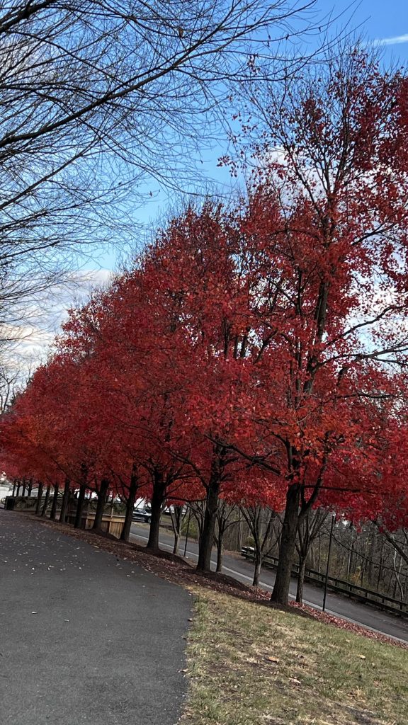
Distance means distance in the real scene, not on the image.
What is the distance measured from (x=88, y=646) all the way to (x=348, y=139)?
11.1 meters

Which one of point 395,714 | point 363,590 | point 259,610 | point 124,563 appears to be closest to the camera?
point 395,714

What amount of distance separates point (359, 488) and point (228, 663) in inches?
277

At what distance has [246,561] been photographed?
125 feet

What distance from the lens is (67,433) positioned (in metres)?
19.4

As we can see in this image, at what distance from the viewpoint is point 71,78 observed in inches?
170

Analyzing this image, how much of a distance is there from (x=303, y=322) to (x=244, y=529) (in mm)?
43446

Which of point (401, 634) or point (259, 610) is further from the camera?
point (401, 634)

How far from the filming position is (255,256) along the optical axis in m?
13.6

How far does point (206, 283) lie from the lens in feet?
42.4

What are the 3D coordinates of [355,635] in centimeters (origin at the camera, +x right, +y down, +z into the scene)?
(281, 505, 1047)

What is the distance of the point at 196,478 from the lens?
20312 mm

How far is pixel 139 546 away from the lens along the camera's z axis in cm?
1967

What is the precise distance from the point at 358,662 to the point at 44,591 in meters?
4.26

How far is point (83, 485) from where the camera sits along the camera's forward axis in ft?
84.5

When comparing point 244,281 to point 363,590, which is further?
point 363,590

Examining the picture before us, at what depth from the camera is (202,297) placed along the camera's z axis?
41.6ft

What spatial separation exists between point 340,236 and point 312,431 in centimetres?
447

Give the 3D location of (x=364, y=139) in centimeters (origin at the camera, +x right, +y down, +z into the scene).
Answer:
(344, -479, 1213)

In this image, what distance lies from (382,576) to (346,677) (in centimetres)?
3564

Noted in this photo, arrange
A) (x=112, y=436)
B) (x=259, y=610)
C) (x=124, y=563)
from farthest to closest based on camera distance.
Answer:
(x=112, y=436)
(x=124, y=563)
(x=259, y=610)

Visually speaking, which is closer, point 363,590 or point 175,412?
point 175,412

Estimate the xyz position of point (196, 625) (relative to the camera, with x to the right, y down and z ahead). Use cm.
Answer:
(-9, 319, 688)
